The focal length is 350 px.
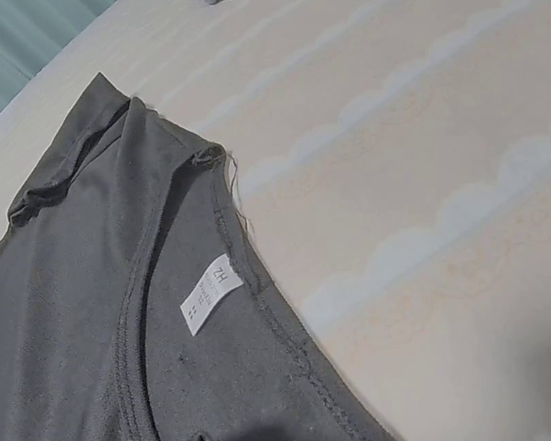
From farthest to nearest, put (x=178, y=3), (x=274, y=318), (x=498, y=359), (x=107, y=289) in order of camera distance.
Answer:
(x=178, y=3) > (x=107, y=289) > (x=274, y=318) > (x=498, y=359)

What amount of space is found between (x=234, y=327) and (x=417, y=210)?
80 mm

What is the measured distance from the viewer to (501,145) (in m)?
0.128

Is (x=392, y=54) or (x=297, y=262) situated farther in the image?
(x=392, y=54)

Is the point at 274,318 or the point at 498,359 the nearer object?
the point at 498,359

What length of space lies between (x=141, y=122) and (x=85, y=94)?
10.5 centimetres

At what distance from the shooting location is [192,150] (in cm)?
19.0

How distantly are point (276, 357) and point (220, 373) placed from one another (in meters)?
0.023

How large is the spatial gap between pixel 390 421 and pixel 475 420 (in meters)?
0.023

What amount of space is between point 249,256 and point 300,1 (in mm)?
238

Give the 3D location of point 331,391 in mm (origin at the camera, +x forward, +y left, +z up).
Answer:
(101, -18, -51)

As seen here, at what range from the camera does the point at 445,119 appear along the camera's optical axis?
14.7 centimetres

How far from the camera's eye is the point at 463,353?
0.311ft

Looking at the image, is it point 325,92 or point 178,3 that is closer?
point 325,92

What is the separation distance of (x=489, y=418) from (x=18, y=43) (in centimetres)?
191.2

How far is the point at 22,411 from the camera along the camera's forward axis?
14.0cm

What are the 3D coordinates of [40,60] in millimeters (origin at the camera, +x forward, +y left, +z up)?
(1366, 1050, 793)

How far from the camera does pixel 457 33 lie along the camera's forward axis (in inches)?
6.87

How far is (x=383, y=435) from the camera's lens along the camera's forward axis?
87mm

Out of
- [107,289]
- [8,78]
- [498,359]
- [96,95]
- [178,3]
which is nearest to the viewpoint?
[498,359]

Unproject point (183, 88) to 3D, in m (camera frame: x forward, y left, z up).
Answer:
(0.278, 0.071, 0.109)

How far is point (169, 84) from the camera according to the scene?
0.974 feet

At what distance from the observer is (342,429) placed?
0.093 meters
